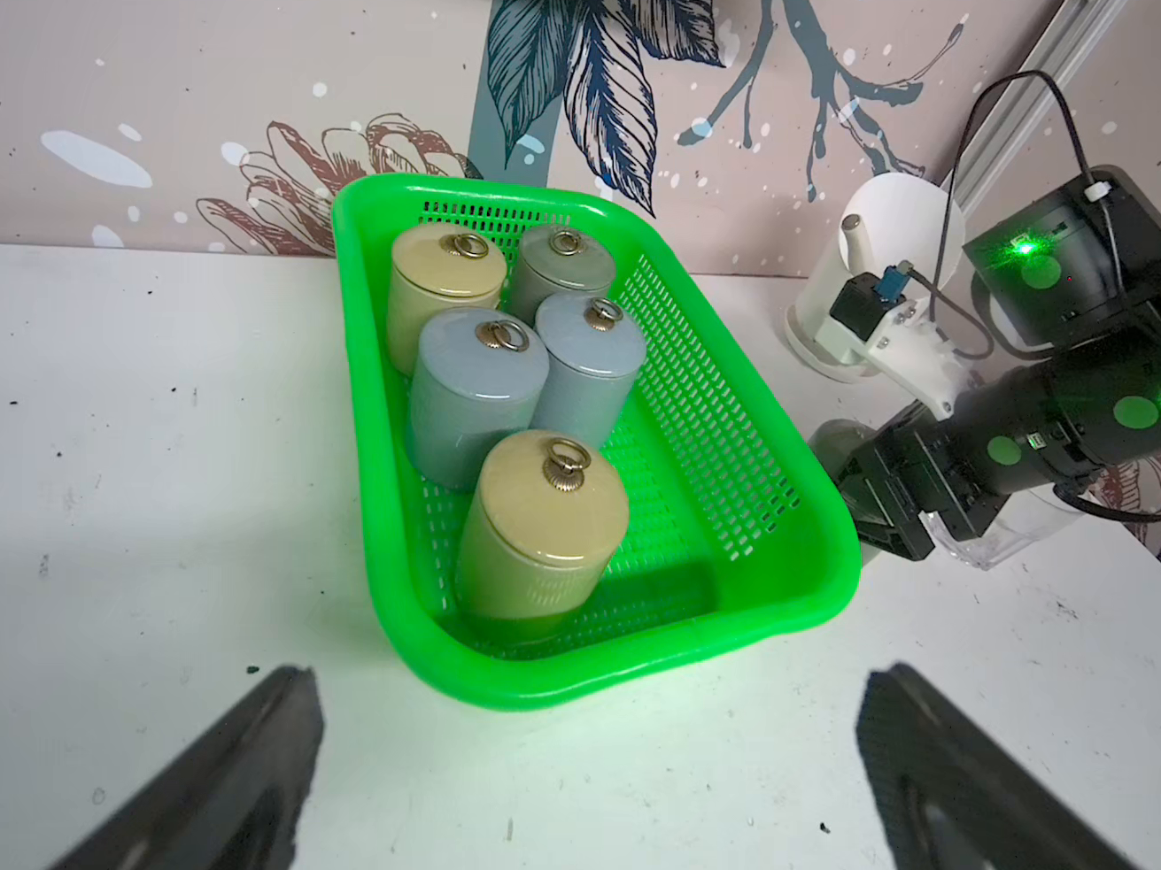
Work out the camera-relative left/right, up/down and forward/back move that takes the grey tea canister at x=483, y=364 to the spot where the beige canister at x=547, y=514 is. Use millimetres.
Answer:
42 to the right; 66 down; 63 back
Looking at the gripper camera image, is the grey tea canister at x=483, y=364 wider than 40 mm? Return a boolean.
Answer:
True
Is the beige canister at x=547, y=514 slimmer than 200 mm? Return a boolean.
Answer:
True
